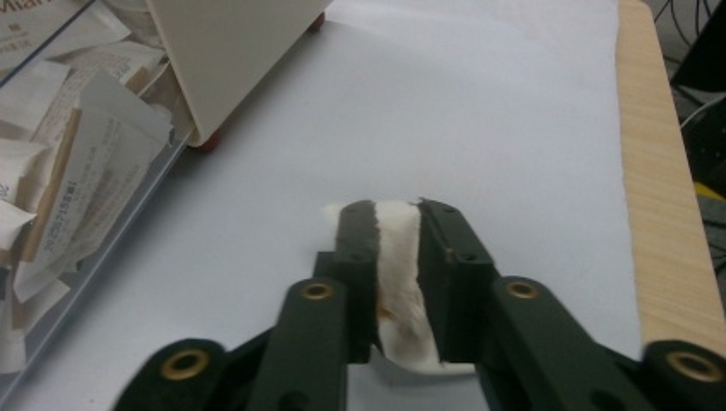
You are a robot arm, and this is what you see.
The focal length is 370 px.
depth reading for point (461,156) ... 18 centimetres.
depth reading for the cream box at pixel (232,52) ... 15 centimetres.
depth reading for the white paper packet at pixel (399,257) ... 10 centimetres.
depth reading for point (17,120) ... 11 centimetres.
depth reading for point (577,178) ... 17 centimetres.
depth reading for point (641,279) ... 16 centimetres.
